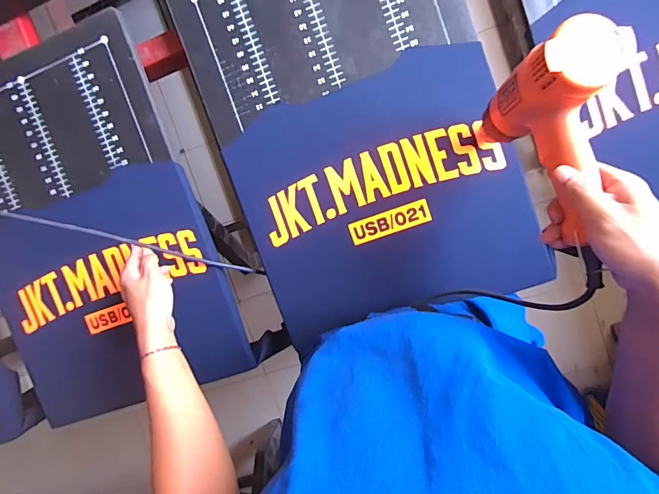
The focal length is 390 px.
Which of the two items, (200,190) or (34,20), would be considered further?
(200,190)

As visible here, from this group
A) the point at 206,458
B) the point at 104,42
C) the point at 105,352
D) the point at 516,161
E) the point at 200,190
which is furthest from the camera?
the point at 200,190

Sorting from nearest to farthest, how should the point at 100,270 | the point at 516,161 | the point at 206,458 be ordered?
the point at 206,458 → the point at 516,161 → the point at 100,270

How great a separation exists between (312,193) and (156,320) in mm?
275

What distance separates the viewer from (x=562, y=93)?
319mm

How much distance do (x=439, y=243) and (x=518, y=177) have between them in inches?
5.65

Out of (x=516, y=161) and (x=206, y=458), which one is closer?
(x=206, y=458)

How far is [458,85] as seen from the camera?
1.746 ft

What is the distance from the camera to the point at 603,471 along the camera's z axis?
0.239 m

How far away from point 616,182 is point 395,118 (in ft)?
0.997

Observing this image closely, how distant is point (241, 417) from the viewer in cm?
154.1

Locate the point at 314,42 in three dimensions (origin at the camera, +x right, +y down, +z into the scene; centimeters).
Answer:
(-2.1, -29.5, 55.7)

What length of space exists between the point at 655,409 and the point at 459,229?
0.988 ft

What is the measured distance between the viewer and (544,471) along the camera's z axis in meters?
0.240

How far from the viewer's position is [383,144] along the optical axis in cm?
55.9

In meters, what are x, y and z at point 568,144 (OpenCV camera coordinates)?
(0.214, -0.092, 0.343)

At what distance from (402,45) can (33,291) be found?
73.3 centimetres

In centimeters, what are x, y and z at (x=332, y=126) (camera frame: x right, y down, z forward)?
(0.5, -17.7, 56.9)

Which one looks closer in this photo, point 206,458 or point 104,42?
point 206,458

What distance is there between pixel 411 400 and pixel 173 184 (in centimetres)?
48.5

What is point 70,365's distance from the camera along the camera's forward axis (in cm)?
73.8

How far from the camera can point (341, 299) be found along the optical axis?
0.600m

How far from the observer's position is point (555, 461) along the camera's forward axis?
0.801 ft
